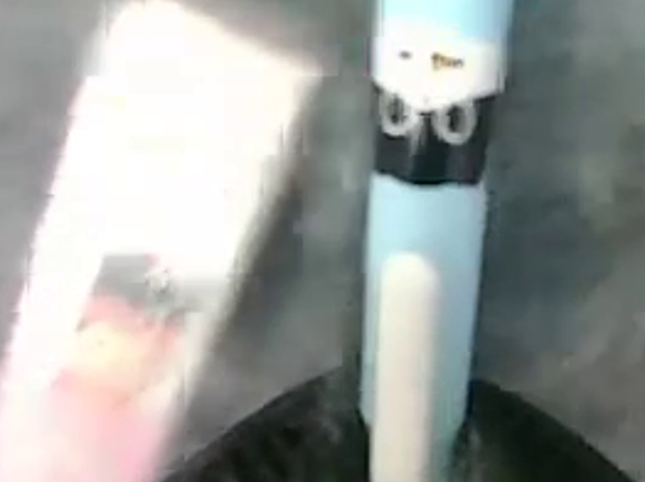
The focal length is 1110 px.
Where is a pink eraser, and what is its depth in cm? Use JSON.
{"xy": [178, 148], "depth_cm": 9.9}
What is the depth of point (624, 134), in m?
0.109
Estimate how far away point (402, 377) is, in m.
0.109
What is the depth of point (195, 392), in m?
0.128
